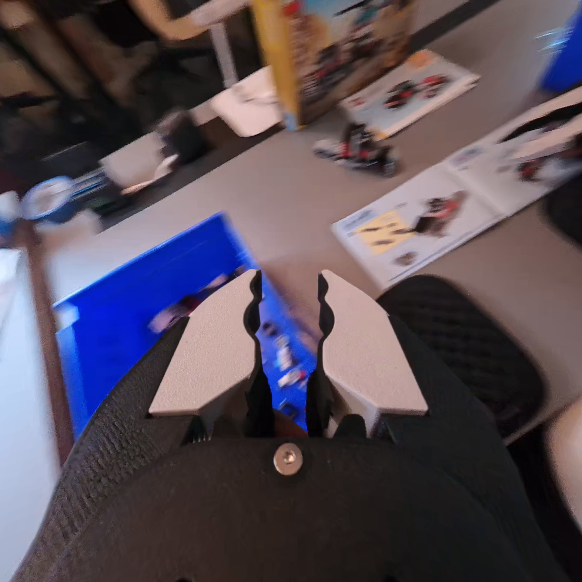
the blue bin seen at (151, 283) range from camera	30.8 centimeters
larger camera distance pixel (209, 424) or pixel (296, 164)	pixel (296, 164)
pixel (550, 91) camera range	39.6 centimeters
